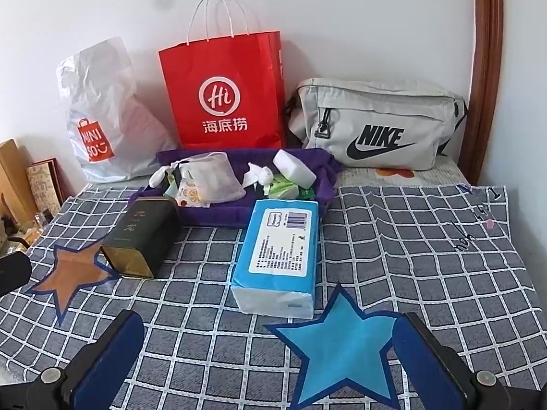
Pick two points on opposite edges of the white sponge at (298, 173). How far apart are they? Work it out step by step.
True span ≈ 8.7 cm
Endpoints: (275, 154), (312, 185)
Apparent span = sqrt((312 - 275)^2 + (185 - 154)^2) = 48 px
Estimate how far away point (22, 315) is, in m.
0.34
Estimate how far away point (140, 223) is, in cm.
40.1
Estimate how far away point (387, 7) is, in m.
0.48
